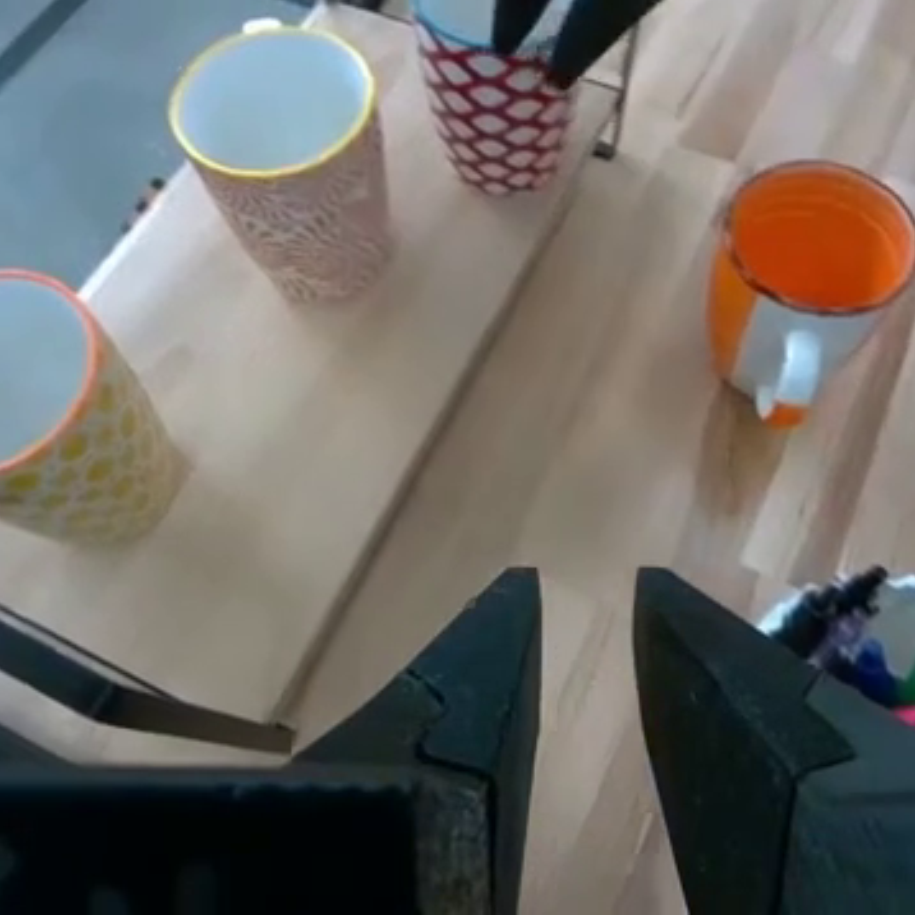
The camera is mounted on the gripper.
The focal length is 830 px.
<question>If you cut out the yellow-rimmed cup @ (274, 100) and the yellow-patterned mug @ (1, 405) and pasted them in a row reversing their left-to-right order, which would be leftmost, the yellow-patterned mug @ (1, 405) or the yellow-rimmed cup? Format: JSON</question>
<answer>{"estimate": "the yellow-rimmed cup"}</answer>
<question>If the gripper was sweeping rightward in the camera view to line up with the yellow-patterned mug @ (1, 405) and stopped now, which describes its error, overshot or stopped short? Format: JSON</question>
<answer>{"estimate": "overshot"}</answer>
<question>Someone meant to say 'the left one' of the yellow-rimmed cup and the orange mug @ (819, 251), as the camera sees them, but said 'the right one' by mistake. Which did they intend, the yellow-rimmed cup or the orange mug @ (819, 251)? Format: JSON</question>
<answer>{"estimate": "the yellow-rimmed cup"}</answer>
